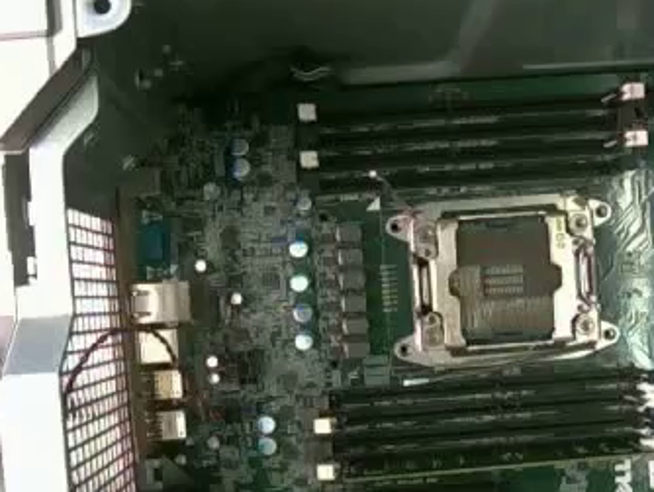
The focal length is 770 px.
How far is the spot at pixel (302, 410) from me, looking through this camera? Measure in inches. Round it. Approximately 14 in
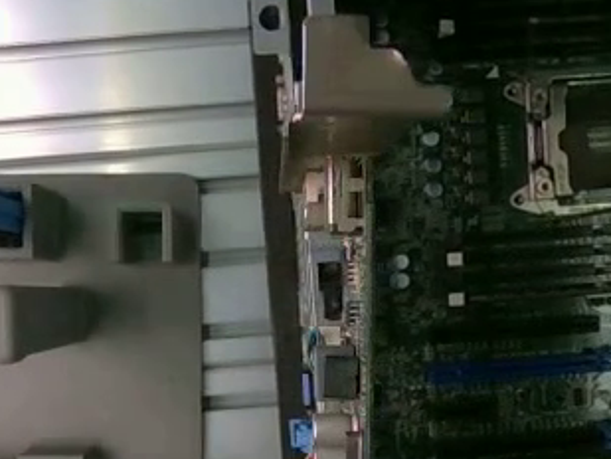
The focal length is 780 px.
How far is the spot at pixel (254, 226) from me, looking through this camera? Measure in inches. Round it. Approximately 17 in
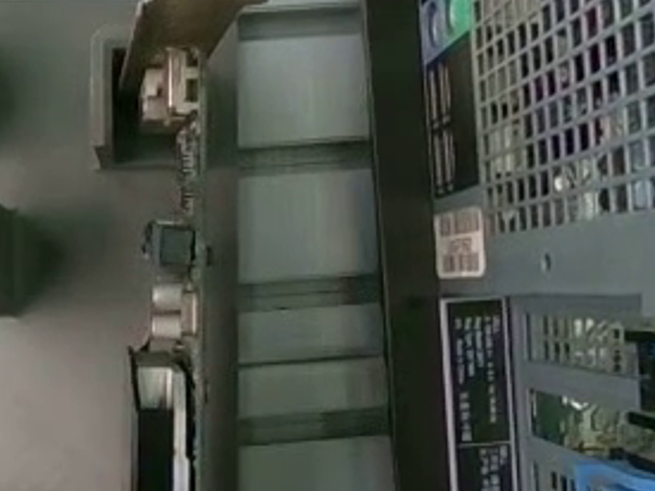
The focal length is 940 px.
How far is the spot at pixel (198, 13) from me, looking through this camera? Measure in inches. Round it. Approximately 7 in
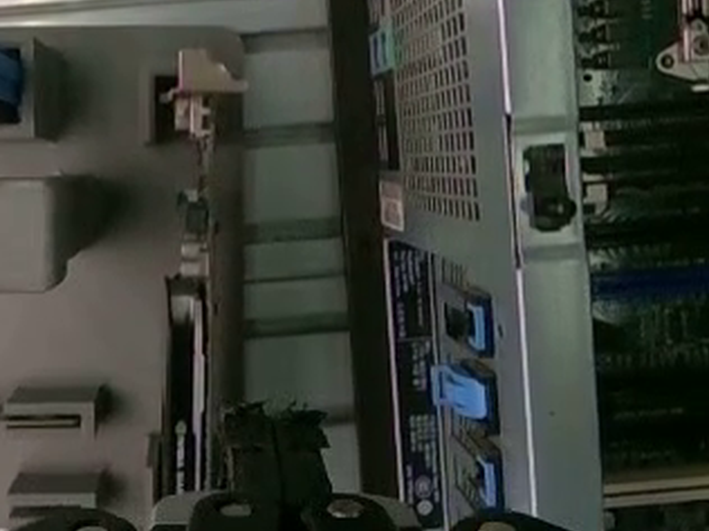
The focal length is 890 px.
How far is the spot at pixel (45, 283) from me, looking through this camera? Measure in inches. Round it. Approximately 9 in
